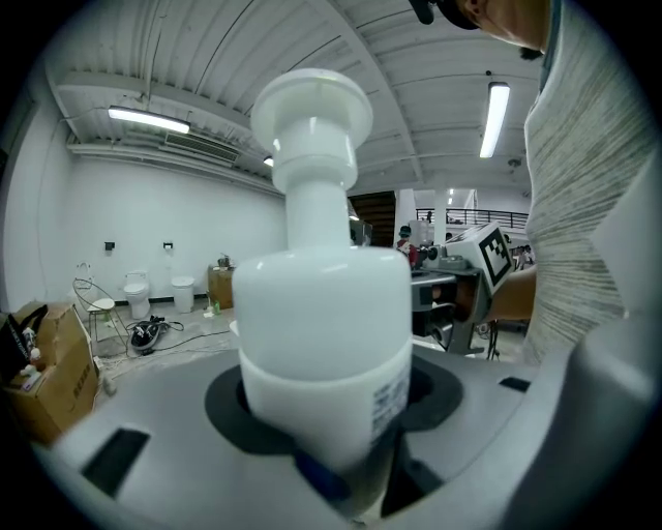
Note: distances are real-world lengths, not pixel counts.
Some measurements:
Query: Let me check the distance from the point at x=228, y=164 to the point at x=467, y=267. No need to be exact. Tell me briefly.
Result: They're about 344 centimetres apart.
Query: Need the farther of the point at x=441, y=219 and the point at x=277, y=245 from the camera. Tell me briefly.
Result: The point at x=277, y=245 is further away.
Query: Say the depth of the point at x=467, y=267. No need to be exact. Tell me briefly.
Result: Around 14 centimetres.
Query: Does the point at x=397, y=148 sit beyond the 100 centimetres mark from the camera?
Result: Yes.
